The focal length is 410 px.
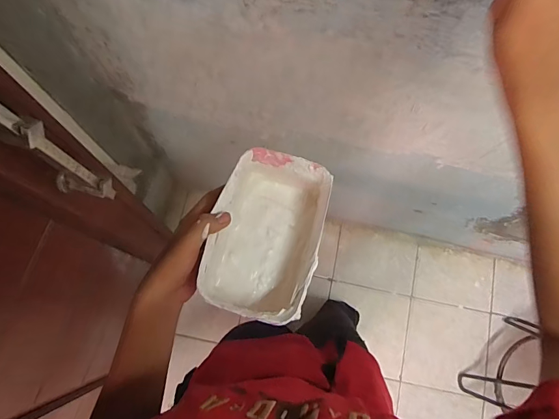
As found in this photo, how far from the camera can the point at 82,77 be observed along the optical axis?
2.640 ft

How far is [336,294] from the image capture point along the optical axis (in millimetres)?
1477

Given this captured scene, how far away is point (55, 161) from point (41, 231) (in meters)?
0.193

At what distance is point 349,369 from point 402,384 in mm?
957

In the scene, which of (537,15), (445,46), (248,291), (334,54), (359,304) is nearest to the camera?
(537,15)

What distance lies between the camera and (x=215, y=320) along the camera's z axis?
54.18 inches

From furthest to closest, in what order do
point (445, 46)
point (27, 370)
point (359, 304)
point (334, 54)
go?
point (359, 304)
point (27, 370)
point (334, 54)
point (445, 46)

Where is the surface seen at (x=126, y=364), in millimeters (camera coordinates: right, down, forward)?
(-167, 169, 446)

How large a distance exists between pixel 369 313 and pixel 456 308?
315 millimetres

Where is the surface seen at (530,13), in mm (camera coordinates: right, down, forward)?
(189, -148, 308)

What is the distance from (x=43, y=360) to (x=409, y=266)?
3.876 ft

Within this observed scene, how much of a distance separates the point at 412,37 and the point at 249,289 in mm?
400

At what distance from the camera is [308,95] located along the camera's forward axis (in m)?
0.762

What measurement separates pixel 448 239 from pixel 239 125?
954 millimetres

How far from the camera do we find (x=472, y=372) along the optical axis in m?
1.482

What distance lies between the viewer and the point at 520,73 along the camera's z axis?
335 mm

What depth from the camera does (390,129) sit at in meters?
0.802

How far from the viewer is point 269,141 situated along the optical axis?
96.6 cm

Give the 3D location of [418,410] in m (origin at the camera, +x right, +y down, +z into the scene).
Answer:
(0.483, 0.698, 1.417)

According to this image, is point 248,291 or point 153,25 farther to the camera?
point 153,25

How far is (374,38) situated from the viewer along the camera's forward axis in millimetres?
571

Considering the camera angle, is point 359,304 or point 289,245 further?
point 359,304

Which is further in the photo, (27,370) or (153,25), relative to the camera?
(27,370)
